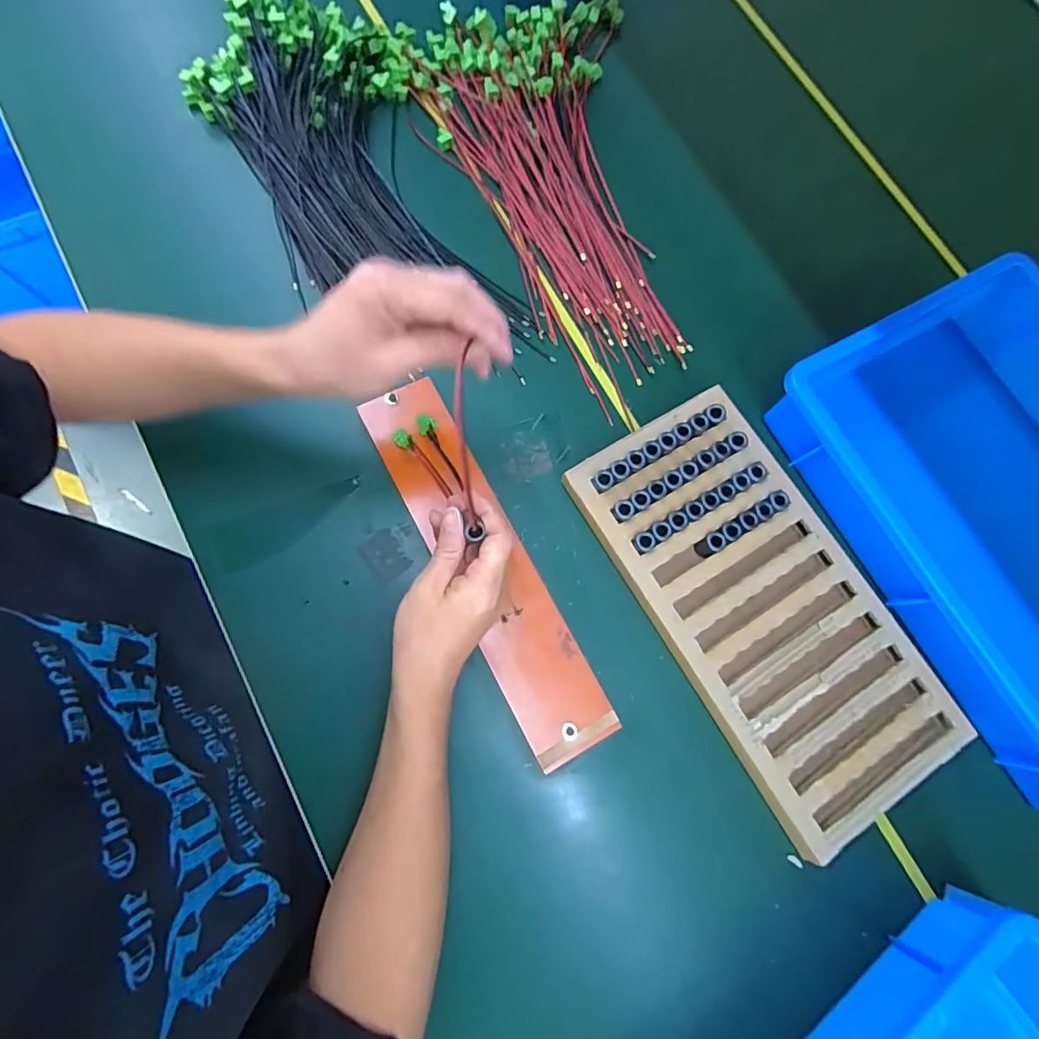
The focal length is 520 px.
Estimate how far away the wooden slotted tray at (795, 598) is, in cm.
44.7
